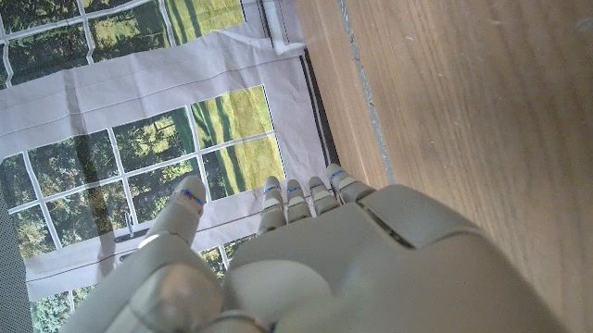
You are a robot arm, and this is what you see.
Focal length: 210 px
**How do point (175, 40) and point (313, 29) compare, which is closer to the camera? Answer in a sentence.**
Comparing point (175, 40) with point (313, 29), the nearer to the camera is point (313, 29).

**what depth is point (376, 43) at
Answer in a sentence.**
Looking through the camera, point (376, 43) is about 8.6 in away.

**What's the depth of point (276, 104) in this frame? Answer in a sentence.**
The depth of point (276, 104) is 20.6 in.

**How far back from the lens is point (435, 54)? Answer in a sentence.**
From the viewpoint of this photo, point (435, 54) is 5.9 in away.

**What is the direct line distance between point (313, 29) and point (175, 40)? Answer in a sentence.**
Measured point to point, point (313, 29) and point (175, 40) are 13.9 in apart.

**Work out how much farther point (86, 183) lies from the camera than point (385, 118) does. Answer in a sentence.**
How much farther point (86, 183) is than point (385, 118) from the camera: 10.0 in.

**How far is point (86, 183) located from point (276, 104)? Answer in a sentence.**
The actual distance between point (86, 183) and point (276, 104) is close to 19.3 in.

